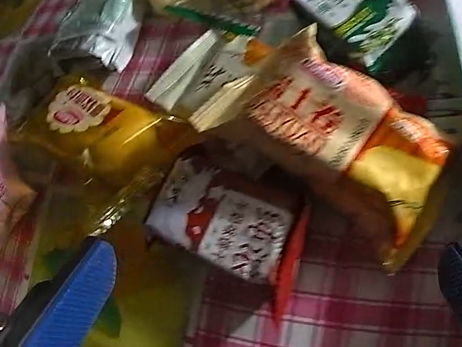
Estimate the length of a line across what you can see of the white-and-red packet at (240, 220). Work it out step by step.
Physical span ≈ 4.0 cm
Edges: (211, 263), (268, 181)
Span in pixels = √((268 - 211)² + (263 - 181)²) = 100 px
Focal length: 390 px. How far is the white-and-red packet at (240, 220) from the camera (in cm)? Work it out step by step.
Distance = focal length × physical span / span in pixels = 390 × 4.0 / 100 = 15.6 cm
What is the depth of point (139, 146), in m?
0.177
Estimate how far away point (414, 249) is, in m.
0.138
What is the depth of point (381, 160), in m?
0.138
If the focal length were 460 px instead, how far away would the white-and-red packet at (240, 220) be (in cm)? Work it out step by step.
Distance = focal length × physical span / span in pixels = 460 × 4.0 / 100 = 18.4 cm
